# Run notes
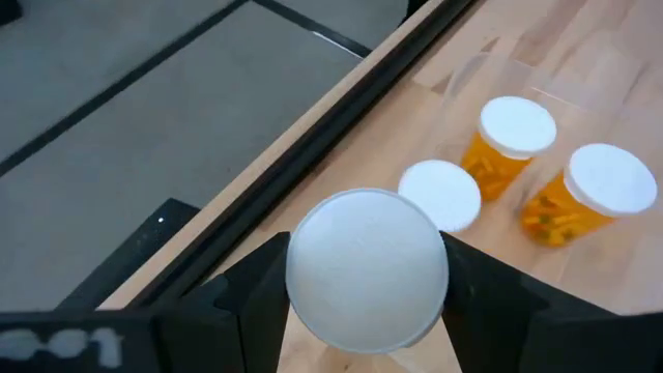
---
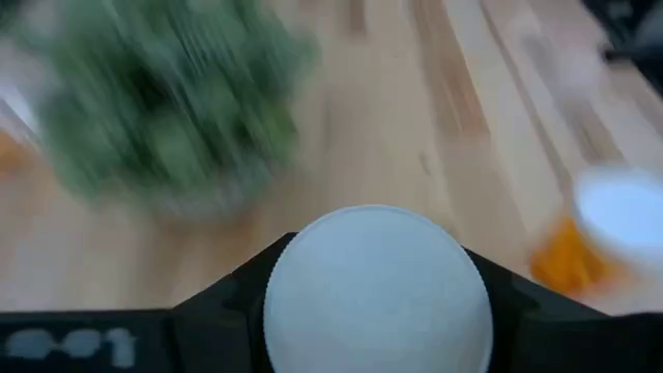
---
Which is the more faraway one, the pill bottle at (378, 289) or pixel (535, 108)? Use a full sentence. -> In terms of distance to the camera, between the pill bottle at (378, 289) and pixel (535, 108) the larger belongs to pixel (535, 108).
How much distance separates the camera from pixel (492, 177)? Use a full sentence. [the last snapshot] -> Seen from the camera, pixel (492, 177) lies at a depth of 24.4 centimeters.
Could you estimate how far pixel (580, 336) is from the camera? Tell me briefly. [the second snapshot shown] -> Pixel (580, 336) appears at a camera distance of 4.4 centimeters.
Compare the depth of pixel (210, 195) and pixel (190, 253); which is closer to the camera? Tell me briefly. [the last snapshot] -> Depth-wise, of pixel (210, 195) and pixel (190, 253), the nearer is pixel (210, 195).
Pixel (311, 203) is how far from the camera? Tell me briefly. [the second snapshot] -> The camera is separated from pixel (311, 203) by 24.3 centimeters.
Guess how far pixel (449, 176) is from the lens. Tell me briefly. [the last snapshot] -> Pixel (449, 176) is at a depth of 24.8 centimeters.
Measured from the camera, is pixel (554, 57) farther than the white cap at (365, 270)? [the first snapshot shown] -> Yes
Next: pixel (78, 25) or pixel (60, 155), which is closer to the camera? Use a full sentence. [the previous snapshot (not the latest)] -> Of pixel (78, 25) and pixel (60, 155), the camera is closer to pixel (60, 155).
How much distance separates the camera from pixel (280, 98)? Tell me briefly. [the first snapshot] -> From the lens, pixel (280, 98) is about 141.3 centimeters away.
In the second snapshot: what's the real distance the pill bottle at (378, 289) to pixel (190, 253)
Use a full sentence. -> The estimated distance from pixel (190, 253) to the pill bottle at (378, 289) is 19.1 centimeters.
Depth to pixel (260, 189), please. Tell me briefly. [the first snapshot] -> The distance from the camera to pixel (260, 189) is 25.5 centimeters.
